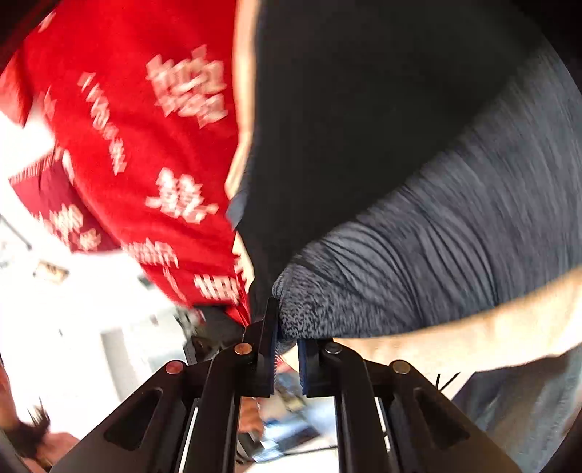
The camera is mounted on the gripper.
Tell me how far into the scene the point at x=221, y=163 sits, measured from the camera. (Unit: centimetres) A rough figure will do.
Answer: 52 centimetres.
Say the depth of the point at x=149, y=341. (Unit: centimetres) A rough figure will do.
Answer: 256 centimetres.
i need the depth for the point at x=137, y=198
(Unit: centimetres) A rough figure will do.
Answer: 56 centimetres.
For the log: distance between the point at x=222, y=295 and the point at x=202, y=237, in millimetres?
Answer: 741 millimetres.
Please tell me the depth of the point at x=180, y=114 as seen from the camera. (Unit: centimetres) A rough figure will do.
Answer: 37 centimetres.
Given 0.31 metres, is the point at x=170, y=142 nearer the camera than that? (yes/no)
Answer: No.
